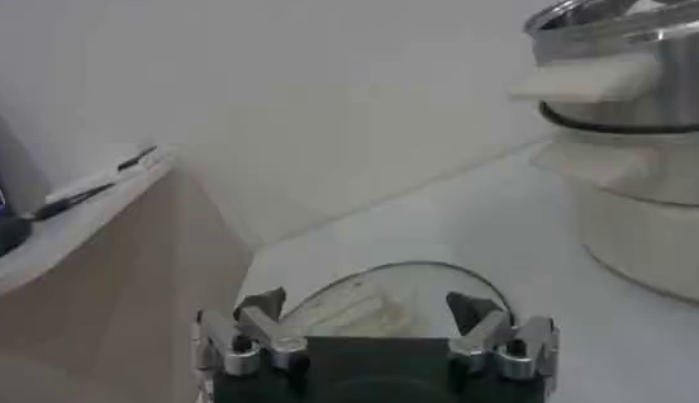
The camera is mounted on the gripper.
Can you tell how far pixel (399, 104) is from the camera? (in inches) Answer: 25.4 inches, roughly.
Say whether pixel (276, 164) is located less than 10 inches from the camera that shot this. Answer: no
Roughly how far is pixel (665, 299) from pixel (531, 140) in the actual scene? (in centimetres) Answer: About 38.7 centimetres.
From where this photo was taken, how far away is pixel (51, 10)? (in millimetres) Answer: It's about 581 millimetres away.
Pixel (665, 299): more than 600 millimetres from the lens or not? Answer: no
